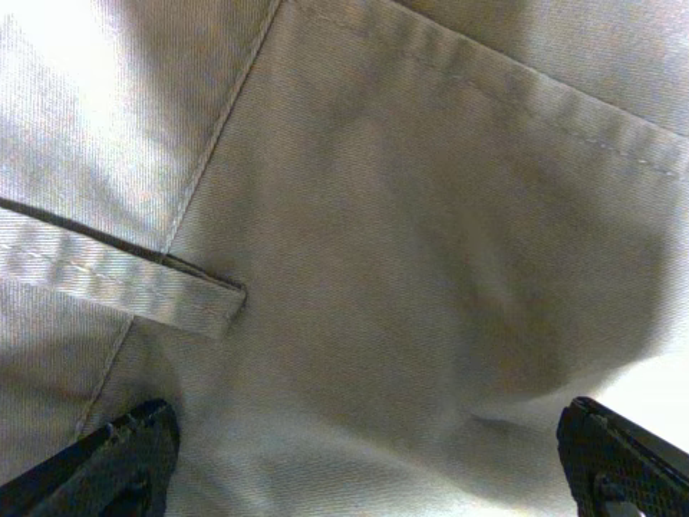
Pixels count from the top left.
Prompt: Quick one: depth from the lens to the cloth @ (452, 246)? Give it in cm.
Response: Depth: 10.0 centimeters.

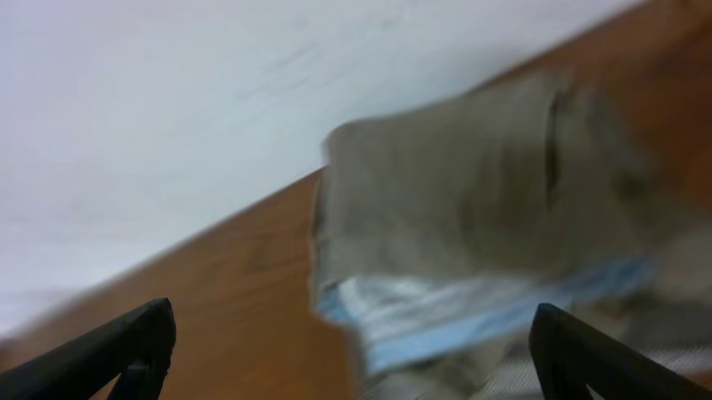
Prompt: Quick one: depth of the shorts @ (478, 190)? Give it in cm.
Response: Depth: 28.7 centimeters.

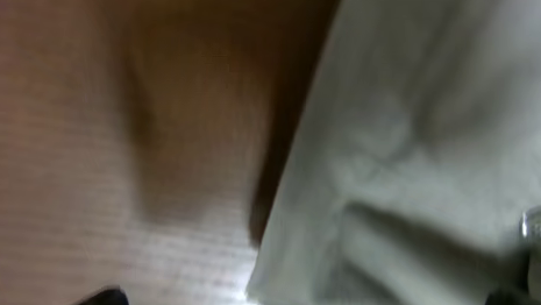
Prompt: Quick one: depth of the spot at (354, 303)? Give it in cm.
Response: Depth: 14.5 centimeters.

